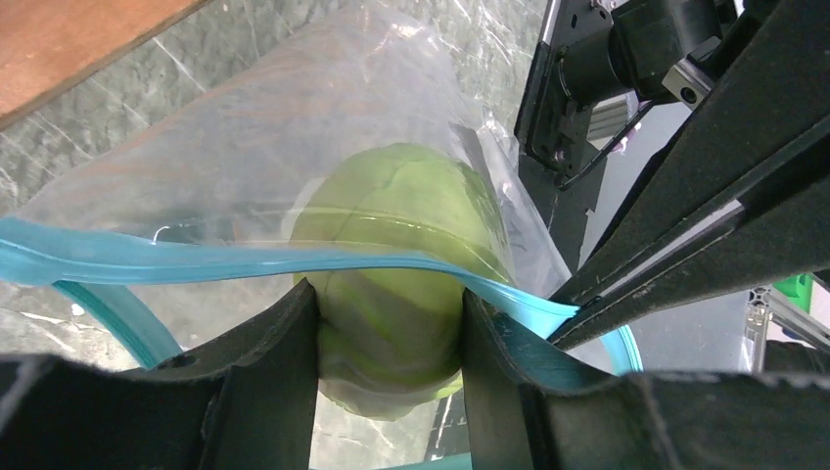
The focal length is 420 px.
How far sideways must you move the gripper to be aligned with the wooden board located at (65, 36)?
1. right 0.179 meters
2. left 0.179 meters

2.

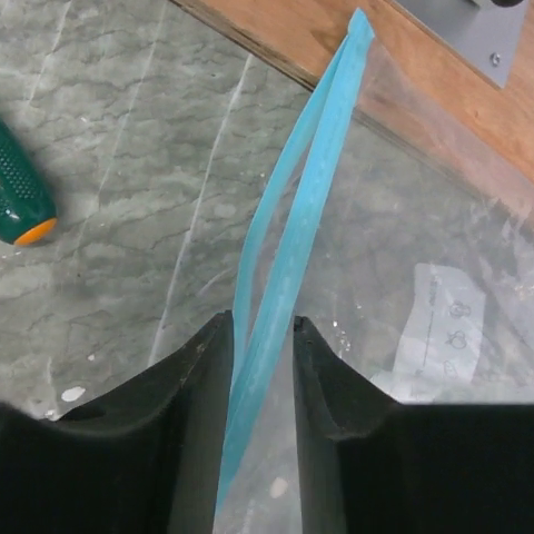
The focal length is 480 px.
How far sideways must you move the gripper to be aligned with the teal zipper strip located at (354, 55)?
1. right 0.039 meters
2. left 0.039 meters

1.

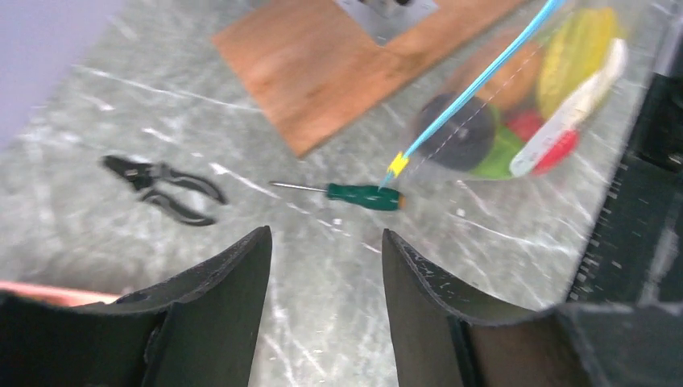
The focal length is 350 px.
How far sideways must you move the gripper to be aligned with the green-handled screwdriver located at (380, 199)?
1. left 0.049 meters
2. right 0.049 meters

2.

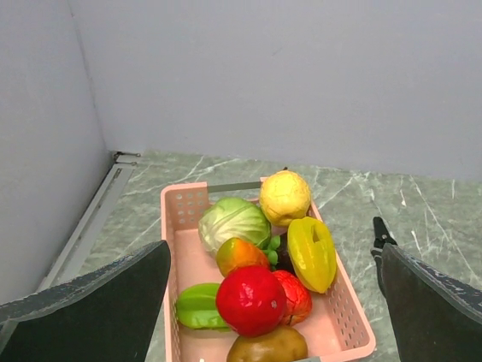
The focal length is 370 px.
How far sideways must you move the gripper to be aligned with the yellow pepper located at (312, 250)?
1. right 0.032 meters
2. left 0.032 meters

1.

